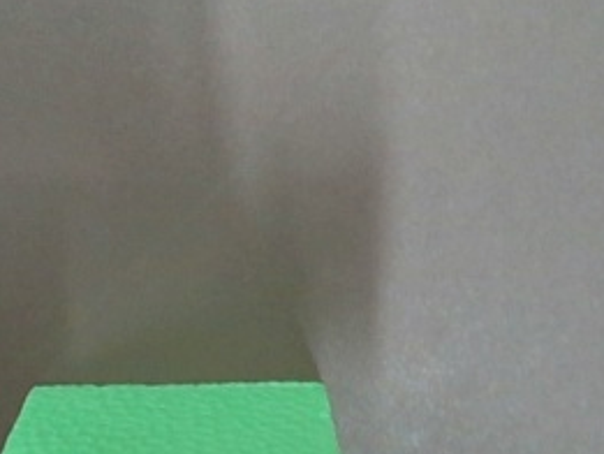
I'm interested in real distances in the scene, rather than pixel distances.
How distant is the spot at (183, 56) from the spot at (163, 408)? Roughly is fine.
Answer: Just about 7 centimeters.
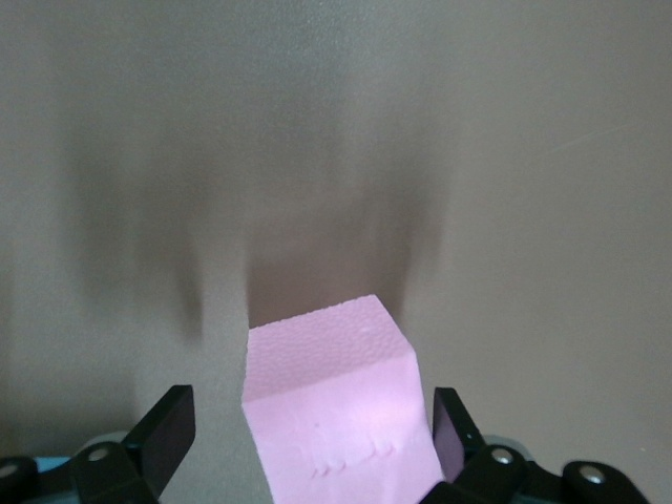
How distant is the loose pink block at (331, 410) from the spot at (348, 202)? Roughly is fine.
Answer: Just about 9 centimeters.
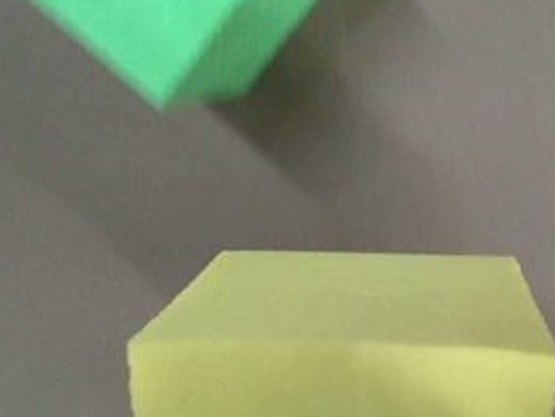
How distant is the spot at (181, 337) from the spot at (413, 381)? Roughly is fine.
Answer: Just about 3 centimeters.
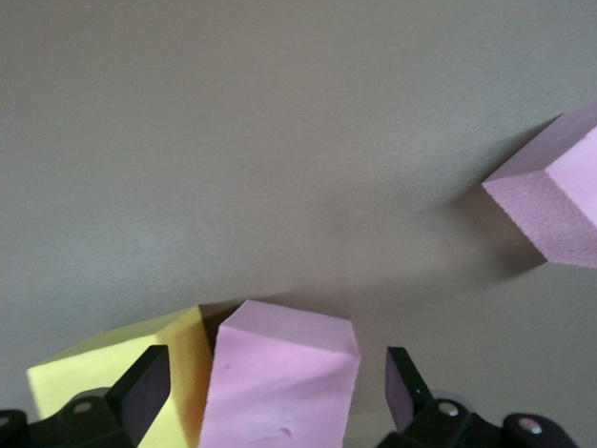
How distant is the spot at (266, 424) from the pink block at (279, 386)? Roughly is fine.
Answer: Just about 2 centimeters.
